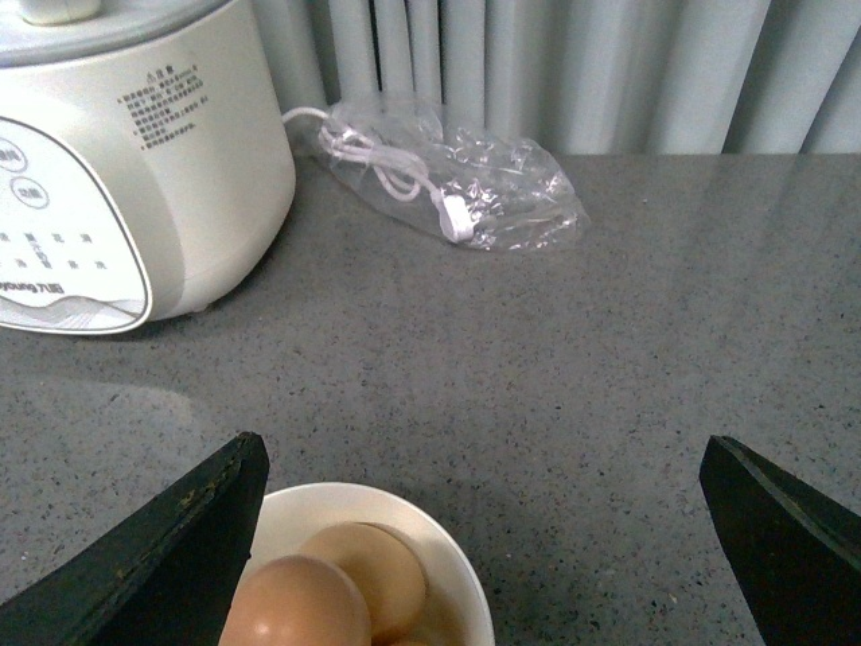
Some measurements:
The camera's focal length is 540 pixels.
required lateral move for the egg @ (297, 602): left
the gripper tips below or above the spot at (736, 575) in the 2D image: above
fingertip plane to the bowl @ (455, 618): 3.4 cm
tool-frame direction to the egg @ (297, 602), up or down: down
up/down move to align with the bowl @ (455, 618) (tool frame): down: 10.9 cm
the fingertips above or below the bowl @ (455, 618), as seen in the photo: above
